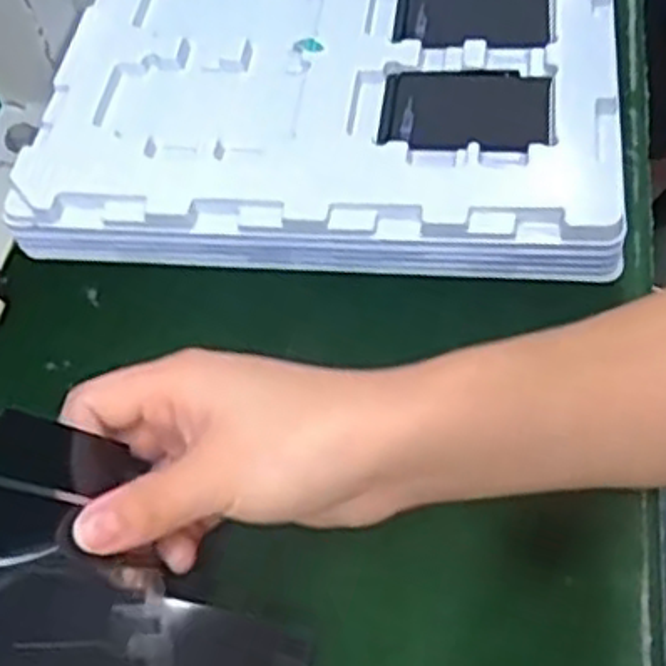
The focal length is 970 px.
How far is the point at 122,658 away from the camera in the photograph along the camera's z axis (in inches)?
12.52

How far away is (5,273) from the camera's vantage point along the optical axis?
47.0 centimetres

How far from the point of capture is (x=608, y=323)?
0.361 meters

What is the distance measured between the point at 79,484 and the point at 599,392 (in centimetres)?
17.9

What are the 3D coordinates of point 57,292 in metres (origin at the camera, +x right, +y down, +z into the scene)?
(-0.123, -0.020, 0.463)

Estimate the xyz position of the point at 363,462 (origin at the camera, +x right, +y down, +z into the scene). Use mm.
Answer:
(11, 42, 324)

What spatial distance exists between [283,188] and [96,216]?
8.5cm

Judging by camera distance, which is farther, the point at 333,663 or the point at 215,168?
the point at 215,168

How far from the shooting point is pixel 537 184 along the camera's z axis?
42.2cm

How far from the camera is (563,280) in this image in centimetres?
43.6

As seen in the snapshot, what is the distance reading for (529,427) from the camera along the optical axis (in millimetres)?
332

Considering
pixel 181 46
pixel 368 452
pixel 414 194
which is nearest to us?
pixel 368 452

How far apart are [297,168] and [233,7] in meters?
0.127

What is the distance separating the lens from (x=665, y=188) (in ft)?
3.926

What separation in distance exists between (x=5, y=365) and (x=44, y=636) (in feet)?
0.527

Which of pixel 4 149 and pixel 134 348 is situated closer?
pixel 134 348

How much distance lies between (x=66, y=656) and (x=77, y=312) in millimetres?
184

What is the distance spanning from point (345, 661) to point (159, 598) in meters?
0.071

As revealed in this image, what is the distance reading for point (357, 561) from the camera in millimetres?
373

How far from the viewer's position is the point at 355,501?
33.3 centimetres

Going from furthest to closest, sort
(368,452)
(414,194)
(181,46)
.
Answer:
(181,46), (414,194), (368,452)

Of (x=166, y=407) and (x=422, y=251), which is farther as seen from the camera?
(x=422, y=251)

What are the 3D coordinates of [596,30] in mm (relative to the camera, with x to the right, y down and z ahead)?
(136, -156, 478)
